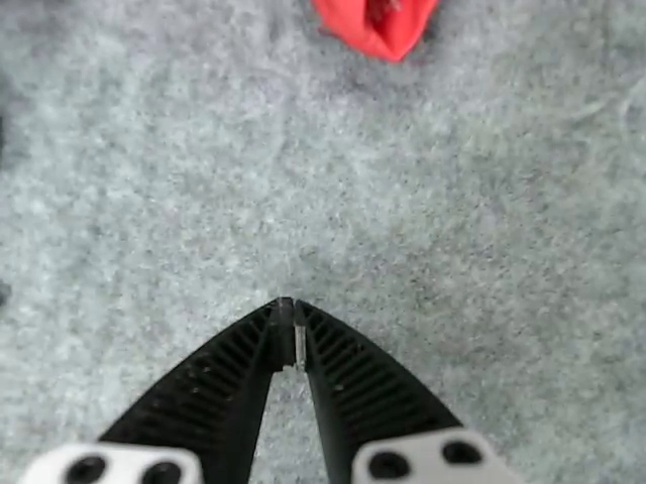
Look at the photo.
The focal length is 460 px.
In this photo, of the spot at (215, 384) and the spot at (139, 327), the one closer to the camera is the spot at (215, 384).
In this photo, of the red shirt at pixel (379, 22) and the spot at (27, 348), the one closer to the camera is the red shirt at pixel (379, 22).
From the viewpoint of this photo, the spot at (86, 319) is 4.9 inches away.
In this image, the depth of the spot at (185, 27) is roughly 4.4 inches.
The range from the camera to the spot at (114, 18) is 4.4 inches.
The vector from the spot at (185, 27) to the red shirt at pixel (379, 22) has a length of 1.8 inches.
